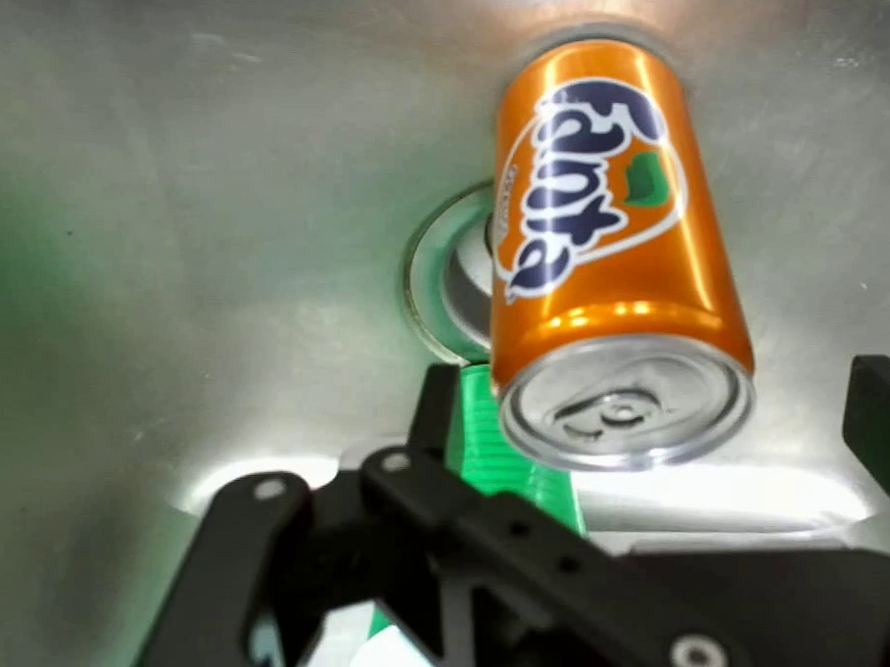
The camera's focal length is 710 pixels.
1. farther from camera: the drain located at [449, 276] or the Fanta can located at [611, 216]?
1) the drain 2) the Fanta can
1
